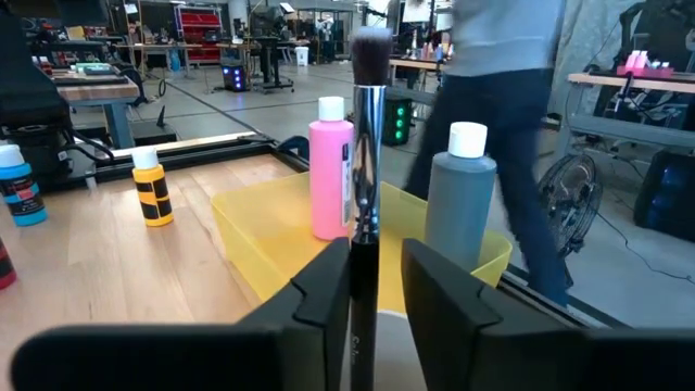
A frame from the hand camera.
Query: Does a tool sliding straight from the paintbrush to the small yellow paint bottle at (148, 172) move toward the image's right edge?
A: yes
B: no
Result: B
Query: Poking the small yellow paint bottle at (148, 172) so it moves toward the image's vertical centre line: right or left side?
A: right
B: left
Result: B
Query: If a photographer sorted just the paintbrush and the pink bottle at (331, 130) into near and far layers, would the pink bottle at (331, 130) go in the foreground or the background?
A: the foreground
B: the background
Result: B
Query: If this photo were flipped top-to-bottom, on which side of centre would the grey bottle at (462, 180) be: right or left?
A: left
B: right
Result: B
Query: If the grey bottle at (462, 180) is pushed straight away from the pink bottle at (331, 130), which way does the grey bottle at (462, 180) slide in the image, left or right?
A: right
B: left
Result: A
